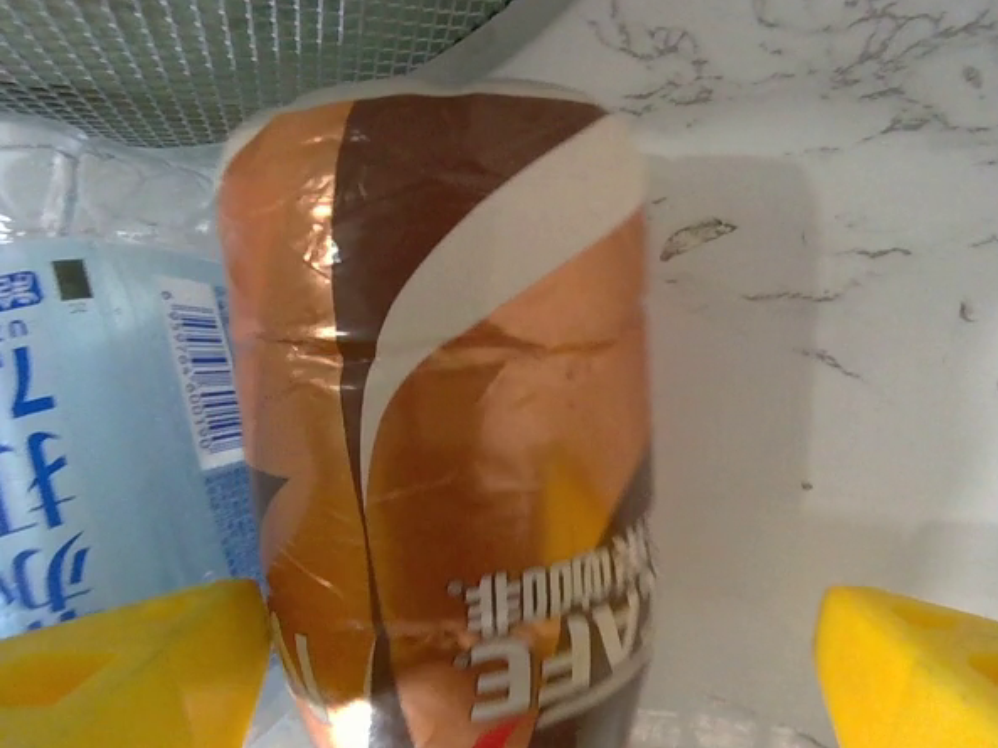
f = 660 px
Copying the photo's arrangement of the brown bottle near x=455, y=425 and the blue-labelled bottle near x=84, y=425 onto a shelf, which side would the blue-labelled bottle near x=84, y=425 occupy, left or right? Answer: left
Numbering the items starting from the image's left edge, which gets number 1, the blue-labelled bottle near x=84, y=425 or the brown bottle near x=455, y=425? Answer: the blue-labelled bottle
